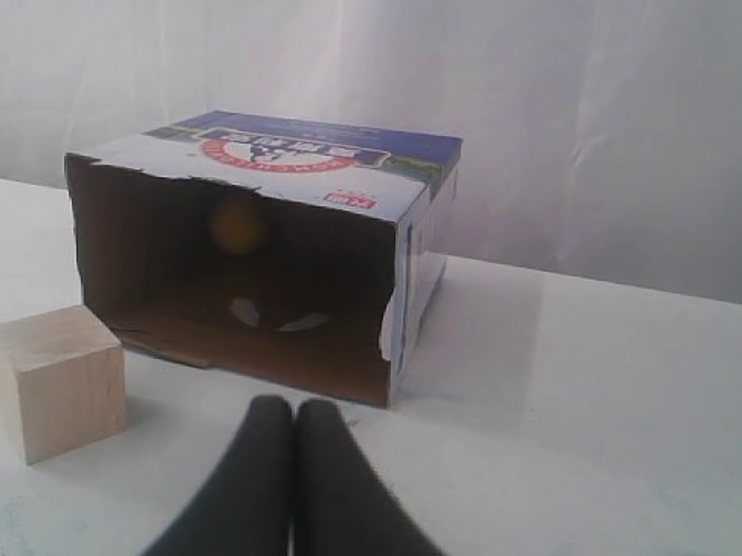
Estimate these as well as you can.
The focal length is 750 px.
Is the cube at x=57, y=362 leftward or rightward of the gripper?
left
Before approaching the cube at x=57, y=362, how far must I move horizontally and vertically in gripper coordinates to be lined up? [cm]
12.6cm to the left, 12.8cm down
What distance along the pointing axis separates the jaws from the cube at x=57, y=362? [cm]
~26.7cm
